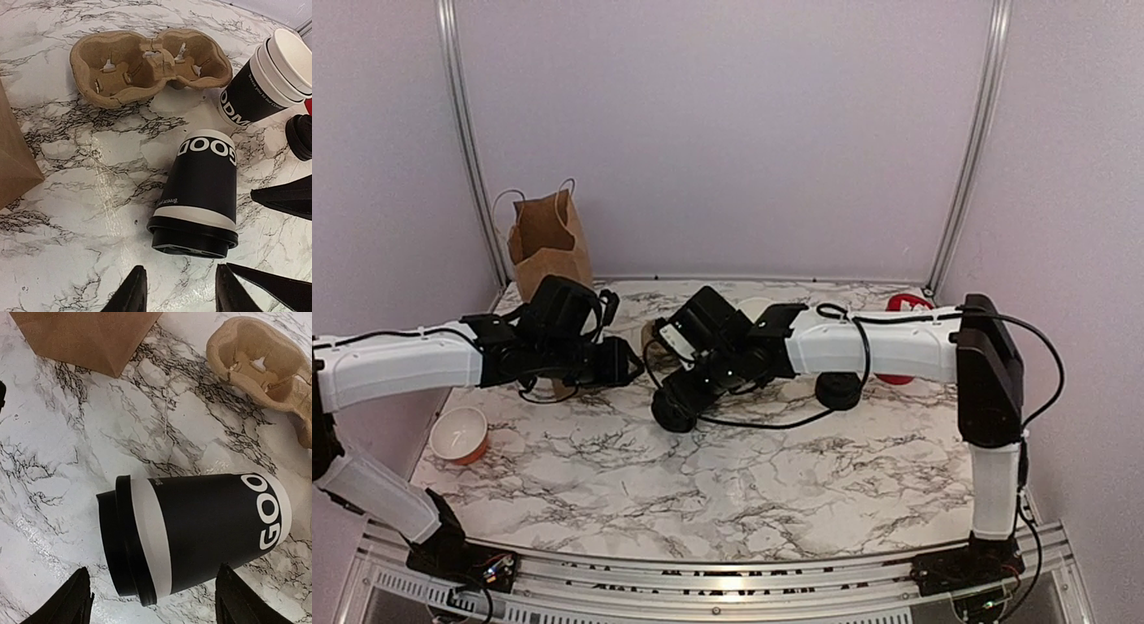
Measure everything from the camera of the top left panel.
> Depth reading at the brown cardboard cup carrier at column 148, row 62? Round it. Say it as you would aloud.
twenty-five centimetres
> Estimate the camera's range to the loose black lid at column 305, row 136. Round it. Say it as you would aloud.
thirty-two centimetres
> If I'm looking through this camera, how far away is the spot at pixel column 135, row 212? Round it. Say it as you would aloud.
twenty-three centimetres
